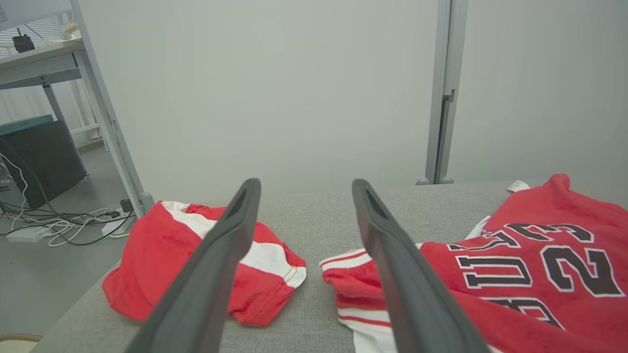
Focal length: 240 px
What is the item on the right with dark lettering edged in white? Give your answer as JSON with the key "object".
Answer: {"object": "sports jersey"}
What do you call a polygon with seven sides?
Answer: A polygon with seven sides is called a heptagon.
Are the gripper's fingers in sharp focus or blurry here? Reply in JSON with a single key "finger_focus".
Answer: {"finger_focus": "blurry"}
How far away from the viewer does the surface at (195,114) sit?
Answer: 72.4 cm.
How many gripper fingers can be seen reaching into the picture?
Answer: Two fingers.
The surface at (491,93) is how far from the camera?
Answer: 63.4 cm from the camera.
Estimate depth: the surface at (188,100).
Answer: Close to 70.8 cm.
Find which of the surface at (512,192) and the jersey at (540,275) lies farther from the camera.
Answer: Farther: the surface at (512,192)
